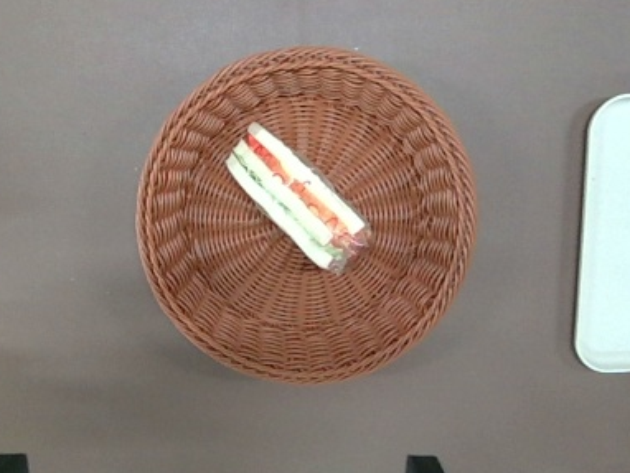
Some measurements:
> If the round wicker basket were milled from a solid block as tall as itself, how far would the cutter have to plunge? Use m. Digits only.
0.049
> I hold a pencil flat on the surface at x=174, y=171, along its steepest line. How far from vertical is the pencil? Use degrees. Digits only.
30
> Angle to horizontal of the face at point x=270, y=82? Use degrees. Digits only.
63
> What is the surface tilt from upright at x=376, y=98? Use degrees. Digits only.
30
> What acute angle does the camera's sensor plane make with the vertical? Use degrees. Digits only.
80
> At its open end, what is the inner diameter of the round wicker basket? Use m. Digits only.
0.274
